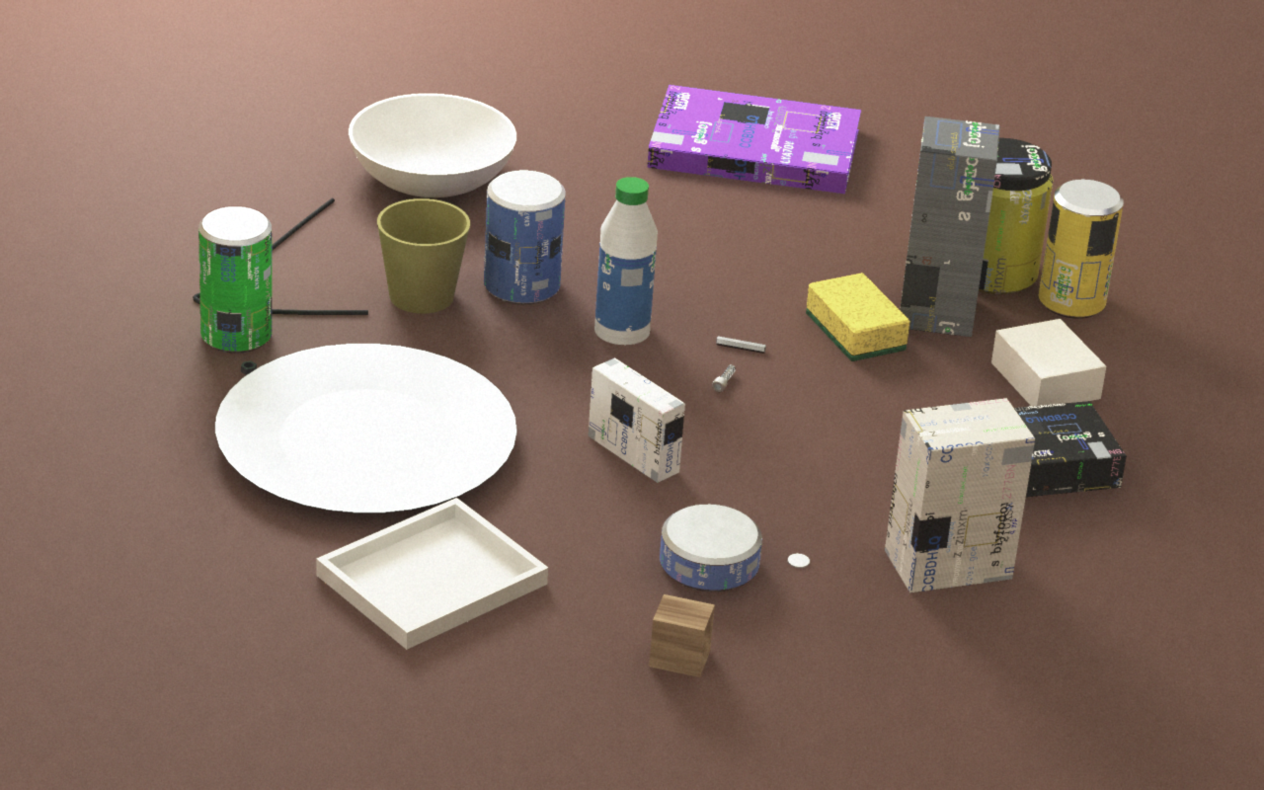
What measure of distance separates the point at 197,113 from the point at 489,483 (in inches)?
28.55

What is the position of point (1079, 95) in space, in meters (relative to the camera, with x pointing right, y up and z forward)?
(0.492, 0.329, 3.349)

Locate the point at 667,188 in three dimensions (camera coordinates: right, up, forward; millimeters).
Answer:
(36, 212, 3120)

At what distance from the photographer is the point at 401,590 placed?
252.4 centimetres

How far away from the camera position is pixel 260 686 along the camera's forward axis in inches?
95.00

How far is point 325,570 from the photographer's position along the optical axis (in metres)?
2.52

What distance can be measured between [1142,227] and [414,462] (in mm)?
866

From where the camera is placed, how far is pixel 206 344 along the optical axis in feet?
9.26

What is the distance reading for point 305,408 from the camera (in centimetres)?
273.7

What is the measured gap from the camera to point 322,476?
8.697 feet

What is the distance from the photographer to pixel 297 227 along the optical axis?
300.2cm

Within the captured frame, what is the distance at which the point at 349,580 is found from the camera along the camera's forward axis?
8.226 feet

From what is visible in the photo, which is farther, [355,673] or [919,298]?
[919,298]

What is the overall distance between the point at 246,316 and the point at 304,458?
18.6 centimetres

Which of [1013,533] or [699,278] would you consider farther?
[699,278]

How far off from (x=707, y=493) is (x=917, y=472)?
0.23 metres

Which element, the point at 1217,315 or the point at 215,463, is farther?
the point at 1217,315
